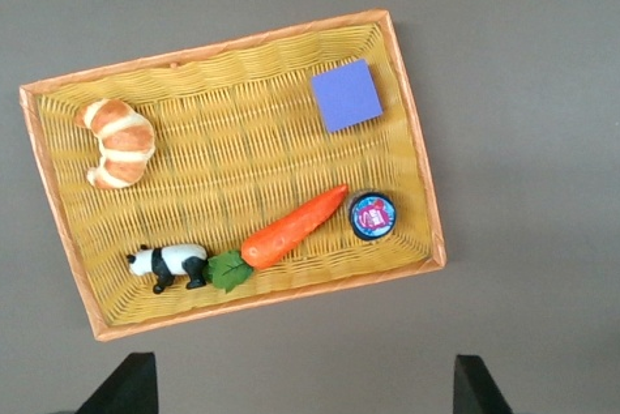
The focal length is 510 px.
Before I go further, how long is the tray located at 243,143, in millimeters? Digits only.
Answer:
402
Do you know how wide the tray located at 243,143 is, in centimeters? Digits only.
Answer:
28.3
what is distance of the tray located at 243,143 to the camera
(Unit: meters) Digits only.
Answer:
0.593
